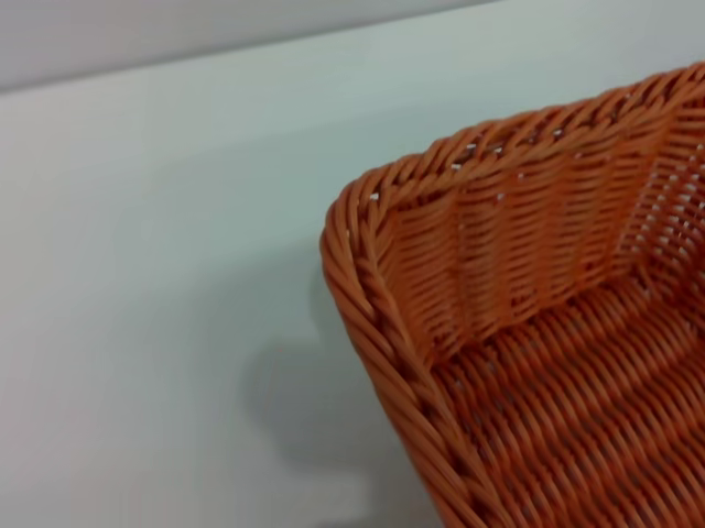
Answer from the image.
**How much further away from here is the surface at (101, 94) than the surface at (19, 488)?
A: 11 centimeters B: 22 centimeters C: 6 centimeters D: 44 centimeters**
A

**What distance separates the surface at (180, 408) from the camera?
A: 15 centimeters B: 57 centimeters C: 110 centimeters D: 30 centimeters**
D

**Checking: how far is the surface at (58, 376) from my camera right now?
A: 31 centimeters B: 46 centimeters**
A

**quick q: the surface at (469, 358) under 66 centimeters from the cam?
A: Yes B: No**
A

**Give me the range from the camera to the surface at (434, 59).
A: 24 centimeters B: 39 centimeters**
B

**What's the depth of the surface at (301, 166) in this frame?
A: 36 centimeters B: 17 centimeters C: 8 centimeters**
A

